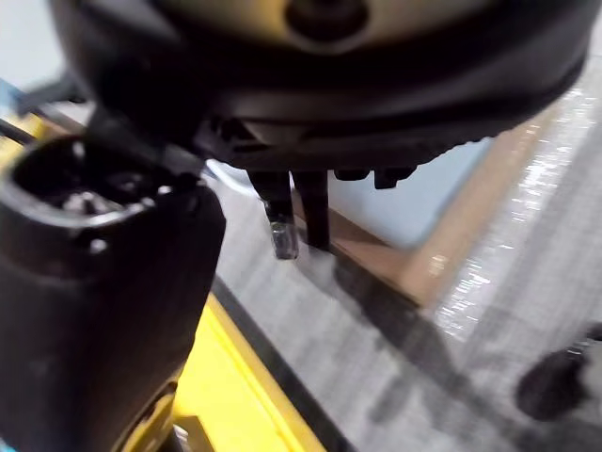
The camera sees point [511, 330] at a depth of 20 inches.
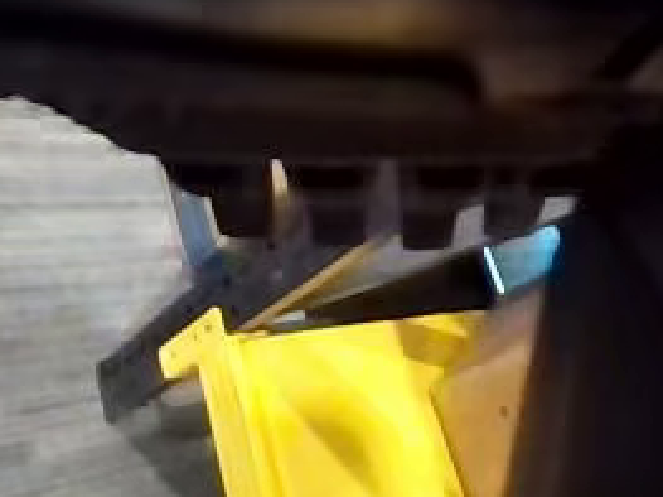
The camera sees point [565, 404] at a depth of 2 inches.
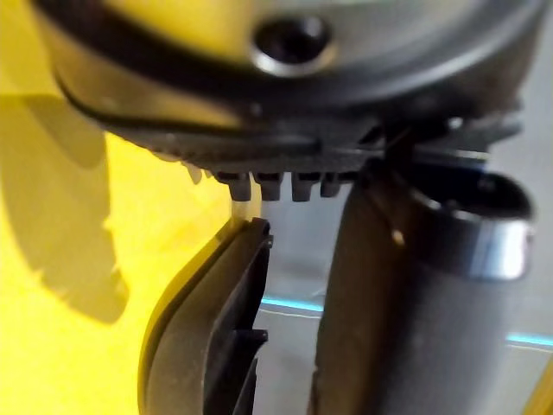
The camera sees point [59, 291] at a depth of 4 inches.
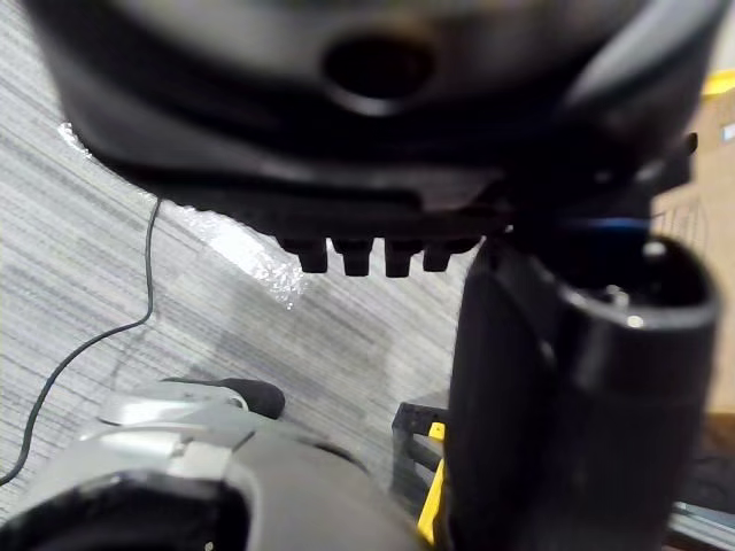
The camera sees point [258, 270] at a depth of 25 inches.
